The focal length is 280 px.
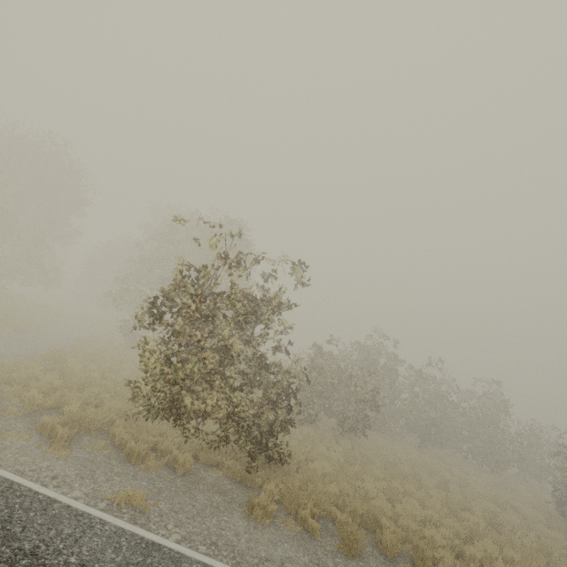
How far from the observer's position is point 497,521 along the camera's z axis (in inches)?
444

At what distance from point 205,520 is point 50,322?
901 inches

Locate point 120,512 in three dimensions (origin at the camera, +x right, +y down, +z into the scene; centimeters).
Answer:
(-293, 413, 512)

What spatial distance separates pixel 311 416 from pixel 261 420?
8831mm

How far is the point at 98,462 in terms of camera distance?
21.0 feet

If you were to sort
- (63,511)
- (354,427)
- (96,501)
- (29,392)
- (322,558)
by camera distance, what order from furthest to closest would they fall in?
(354,427), (29,392), (322,558), (96,501), (63,511)

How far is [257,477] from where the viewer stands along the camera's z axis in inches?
327

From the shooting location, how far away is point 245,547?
5402mm

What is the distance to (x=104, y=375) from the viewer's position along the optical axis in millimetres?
11664

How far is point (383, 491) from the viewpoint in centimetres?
995

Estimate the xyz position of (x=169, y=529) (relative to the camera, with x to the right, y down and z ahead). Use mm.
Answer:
(-2069, 4468, 5152)

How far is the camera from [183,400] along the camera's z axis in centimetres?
622

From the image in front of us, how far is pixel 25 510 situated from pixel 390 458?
1525 cm

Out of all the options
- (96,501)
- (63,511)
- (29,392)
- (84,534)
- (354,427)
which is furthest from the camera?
(354,427)

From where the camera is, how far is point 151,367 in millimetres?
5250

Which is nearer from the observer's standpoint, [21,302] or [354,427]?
[354,427]

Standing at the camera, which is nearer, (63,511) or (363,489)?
(63,511)

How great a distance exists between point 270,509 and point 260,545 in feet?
3.05

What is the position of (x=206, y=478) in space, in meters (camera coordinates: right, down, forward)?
(-1.98, 5.04, 7.31)

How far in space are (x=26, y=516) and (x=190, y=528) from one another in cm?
264

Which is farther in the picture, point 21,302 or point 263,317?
point 21,302

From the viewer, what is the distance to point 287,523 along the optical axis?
664 cm

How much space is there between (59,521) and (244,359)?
164 inches
